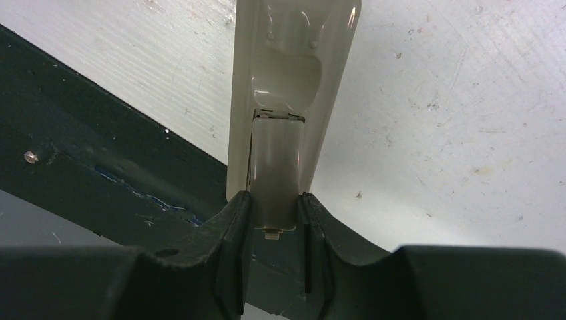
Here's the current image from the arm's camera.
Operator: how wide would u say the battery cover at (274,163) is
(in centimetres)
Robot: 2.3 cm
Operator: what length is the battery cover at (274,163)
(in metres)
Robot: 0.059 m
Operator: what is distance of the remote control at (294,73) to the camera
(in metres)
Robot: 0.121 m
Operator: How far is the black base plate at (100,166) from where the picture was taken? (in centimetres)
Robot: 19.3 cm
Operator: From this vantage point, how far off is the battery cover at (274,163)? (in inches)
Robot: 5.2 in
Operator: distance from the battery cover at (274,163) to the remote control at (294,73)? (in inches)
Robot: 1.6 in
